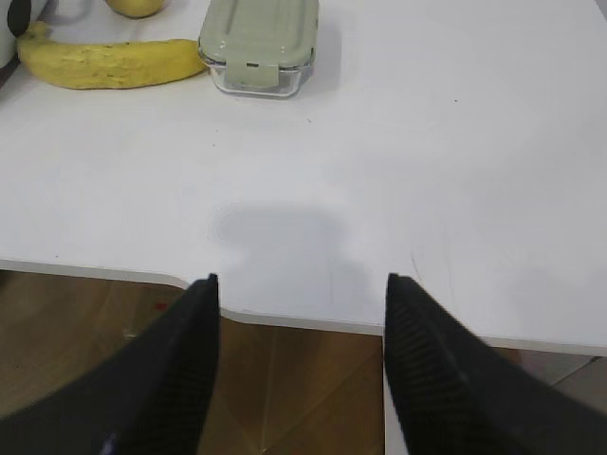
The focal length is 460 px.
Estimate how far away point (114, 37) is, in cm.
50.9
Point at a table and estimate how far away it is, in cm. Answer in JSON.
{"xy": [454, 170], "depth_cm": 42.4}
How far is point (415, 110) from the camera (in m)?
0.467
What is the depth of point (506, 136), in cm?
45.3
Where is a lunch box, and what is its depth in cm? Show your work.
Pixel: (258, 44)
Edge pixels: (198, 49), (315, 49)
Size in pixels = 315 − 198 = 117 px
Real size ≈ 10.5 cm
Depth = focal length × real size / size in pixels = 460 × 10.5 / 117 = 41.3 cm
